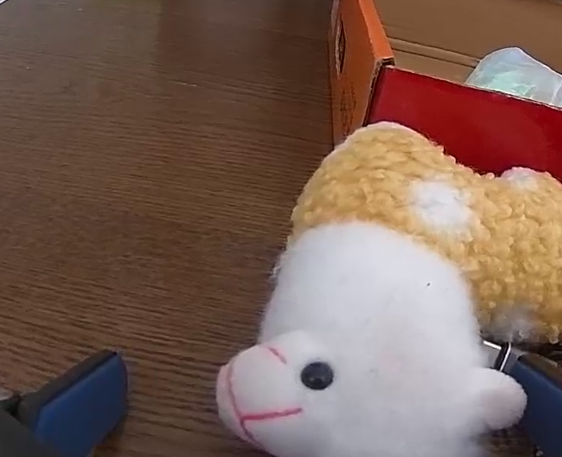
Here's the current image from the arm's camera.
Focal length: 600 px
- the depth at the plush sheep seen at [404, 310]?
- about 5.2 in
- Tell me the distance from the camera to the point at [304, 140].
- about 11.3 in
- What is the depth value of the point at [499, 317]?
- about 6.5 in
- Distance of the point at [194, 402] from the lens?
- about 6.4 in
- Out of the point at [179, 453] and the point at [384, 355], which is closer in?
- the point at [384, 355]
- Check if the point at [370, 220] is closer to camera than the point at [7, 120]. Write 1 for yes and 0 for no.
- 1
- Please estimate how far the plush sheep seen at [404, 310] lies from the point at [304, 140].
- about 6.5 in
